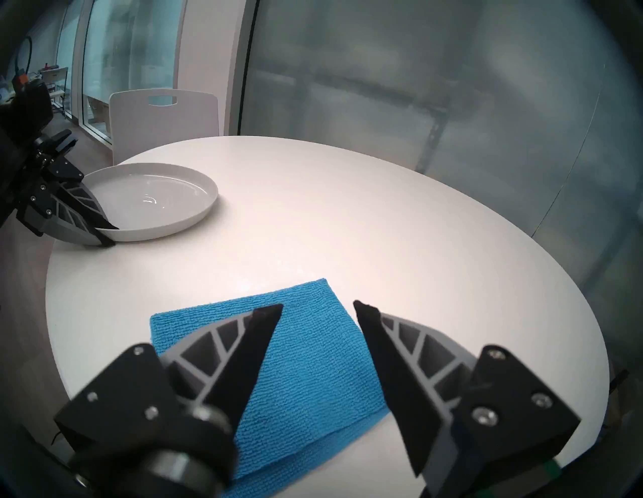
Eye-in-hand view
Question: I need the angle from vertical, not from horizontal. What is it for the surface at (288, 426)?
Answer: 87 deg.

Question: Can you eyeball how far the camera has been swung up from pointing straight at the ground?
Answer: 56 deg.

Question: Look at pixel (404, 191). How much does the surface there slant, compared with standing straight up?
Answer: 90 deg.

